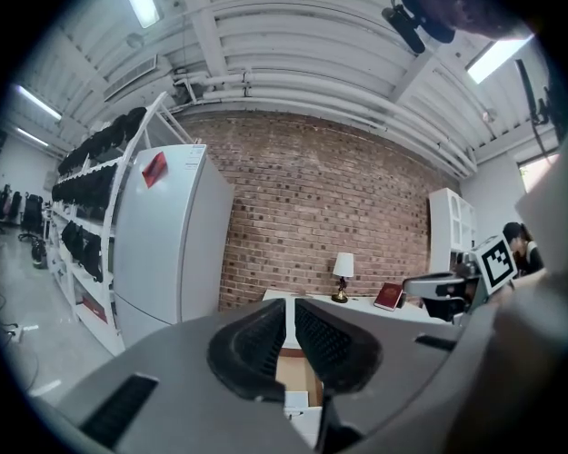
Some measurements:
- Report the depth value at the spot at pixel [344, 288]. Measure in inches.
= 37.9
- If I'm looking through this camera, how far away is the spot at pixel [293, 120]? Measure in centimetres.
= 127.5
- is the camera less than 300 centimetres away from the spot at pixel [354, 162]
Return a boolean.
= true
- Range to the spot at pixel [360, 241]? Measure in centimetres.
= 112.2
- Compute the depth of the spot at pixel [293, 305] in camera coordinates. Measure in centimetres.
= 81.4
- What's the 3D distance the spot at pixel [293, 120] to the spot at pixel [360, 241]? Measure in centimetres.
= 143.2
